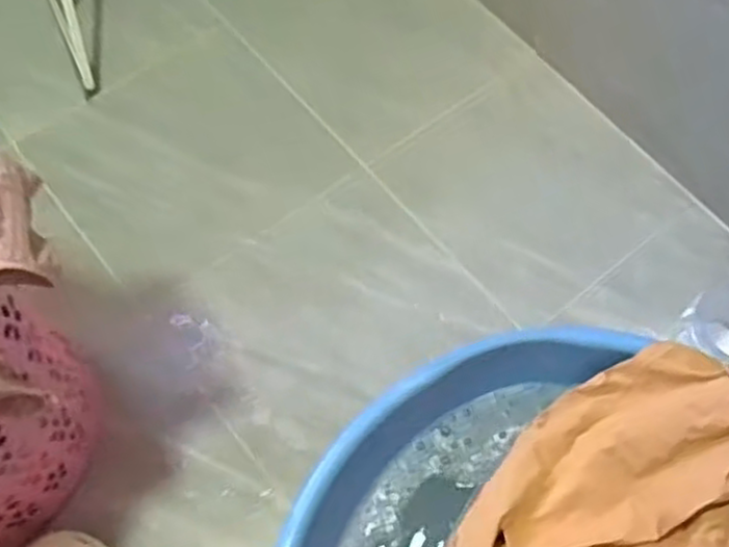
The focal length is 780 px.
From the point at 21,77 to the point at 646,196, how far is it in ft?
2.600

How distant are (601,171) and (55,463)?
65.4cm

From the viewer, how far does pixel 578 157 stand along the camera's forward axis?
955mm

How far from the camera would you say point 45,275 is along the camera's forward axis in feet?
2.036

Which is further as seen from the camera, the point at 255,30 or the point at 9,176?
the point at 255,30

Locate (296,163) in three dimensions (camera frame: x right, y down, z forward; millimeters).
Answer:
(-72, -132, 1017)

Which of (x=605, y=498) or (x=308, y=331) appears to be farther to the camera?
(x=308, y=331)

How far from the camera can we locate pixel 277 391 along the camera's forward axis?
2.864ft

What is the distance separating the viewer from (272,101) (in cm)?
107.0

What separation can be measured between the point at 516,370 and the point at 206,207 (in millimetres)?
458

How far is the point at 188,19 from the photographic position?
114.9 cm

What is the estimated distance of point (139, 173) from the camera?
1042mm

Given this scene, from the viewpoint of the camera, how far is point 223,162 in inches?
41.02

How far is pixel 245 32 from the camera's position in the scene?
1123 mm

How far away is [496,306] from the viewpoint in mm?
869

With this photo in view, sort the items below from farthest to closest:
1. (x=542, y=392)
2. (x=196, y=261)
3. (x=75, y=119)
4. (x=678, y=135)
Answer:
(x=75, y=119) → (x=196, y=261) → (x=678, y=135) → (x=542, y=392)

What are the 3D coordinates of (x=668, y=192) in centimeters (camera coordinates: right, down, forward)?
(36.6, -9.9, 89.9)

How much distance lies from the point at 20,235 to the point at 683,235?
0.656 meters

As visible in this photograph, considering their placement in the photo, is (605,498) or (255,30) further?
(255,30)

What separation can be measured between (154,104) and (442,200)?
1.273 ft

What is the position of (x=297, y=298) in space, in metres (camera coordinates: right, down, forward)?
(-0.066, 0.030, 0.923)

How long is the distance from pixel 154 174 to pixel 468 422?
52.9cm

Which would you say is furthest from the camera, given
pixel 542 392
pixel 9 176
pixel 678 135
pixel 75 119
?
pixel 75 119
